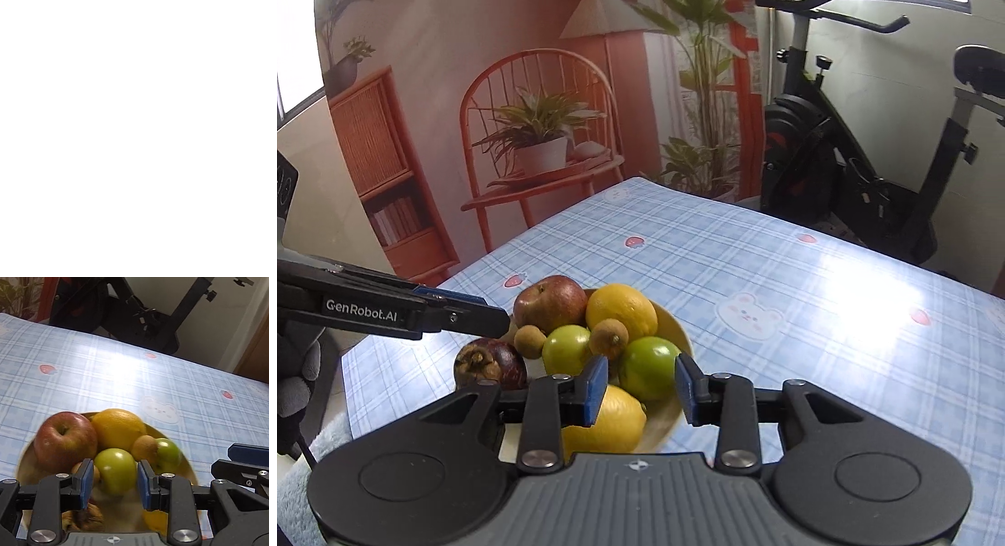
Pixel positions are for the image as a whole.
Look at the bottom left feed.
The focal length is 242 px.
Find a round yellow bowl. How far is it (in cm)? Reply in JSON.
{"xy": [187, 468], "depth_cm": 25.8}
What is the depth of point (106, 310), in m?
1.111
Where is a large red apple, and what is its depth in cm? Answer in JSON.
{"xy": [64, 441], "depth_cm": 20.4}
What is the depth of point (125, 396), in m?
0.358
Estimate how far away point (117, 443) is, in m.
0.239
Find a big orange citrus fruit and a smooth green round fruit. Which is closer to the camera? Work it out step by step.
Big orange citrus fruit: at (117, 428), depth ≈ 24.1 cm
Smooth green round fruit: at (115, 468), depth ≈ 21.0 cm
Comparison: 21.0 < 24.1
Answer: smooth green round fruit
